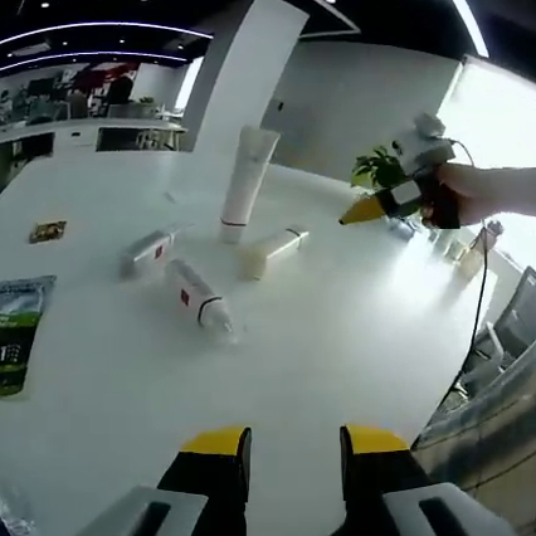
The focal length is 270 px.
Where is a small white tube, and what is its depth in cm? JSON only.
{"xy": [258, 144], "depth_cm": 32.2}
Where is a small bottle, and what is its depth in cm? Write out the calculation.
Position in the image: (199, 298)
Endpoints: (190, 311), (213, 289)
Size in the image = √((213 - 190)² + (311 - 289)²) = 32 px
Real size ≈ 3.2 cm
Distance from the camera = focal length · real size / size in the image = 270 · 3.2 / 32 = 27.0 cm
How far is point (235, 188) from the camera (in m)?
0.355
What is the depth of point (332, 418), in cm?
22.5
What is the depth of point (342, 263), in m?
0.496
